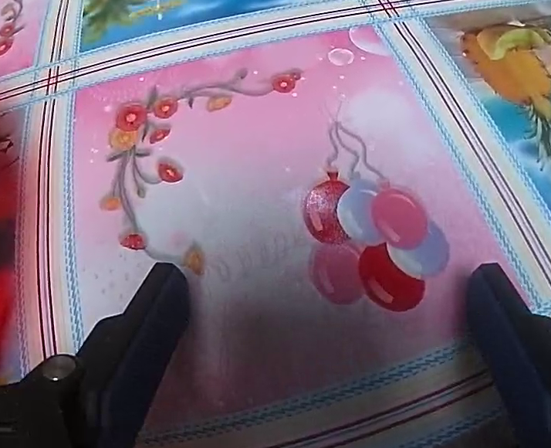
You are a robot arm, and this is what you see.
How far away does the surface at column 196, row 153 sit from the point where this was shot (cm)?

15.3

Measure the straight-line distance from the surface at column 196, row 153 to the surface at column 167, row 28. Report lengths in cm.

6.9

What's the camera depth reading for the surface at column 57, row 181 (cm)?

15.0

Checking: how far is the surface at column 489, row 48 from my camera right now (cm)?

16.9

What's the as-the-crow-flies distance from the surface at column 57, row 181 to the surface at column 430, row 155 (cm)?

12.5

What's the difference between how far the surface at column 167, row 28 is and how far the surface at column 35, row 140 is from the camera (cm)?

2.4

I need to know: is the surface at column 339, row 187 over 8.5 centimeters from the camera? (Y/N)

Y

